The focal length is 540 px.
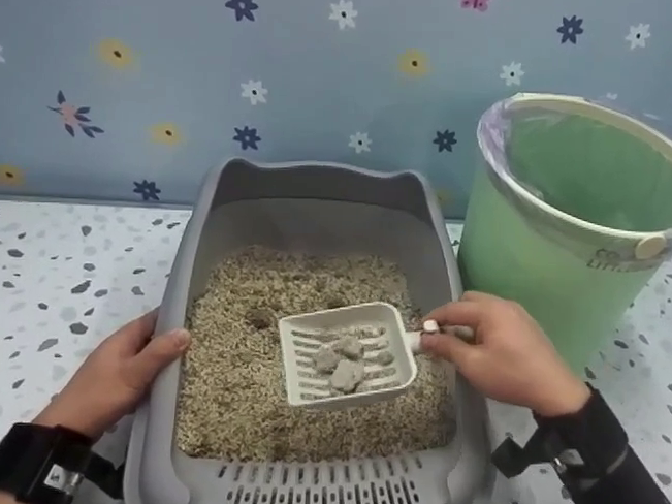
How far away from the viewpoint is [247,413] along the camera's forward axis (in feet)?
1.969

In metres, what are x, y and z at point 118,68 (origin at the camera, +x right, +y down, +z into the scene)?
(-0.273, -0.236, 0.786)

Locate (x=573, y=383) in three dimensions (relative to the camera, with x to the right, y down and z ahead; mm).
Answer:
(192, 107, 411)

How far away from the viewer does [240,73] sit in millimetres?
786

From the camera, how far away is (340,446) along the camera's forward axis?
580 mm

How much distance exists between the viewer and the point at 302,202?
823 mm

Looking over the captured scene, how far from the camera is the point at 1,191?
90.0cm

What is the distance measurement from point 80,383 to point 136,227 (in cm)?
36.1

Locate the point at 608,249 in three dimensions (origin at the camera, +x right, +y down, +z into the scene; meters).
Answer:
(0.256, -0.004, 0.479)

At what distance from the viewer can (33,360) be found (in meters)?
0.673

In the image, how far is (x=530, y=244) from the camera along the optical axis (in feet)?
1.704

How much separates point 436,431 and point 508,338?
196 mm

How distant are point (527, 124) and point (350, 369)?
0.388 metres

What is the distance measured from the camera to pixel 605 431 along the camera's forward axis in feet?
1.314

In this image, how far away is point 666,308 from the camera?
2.566 feet
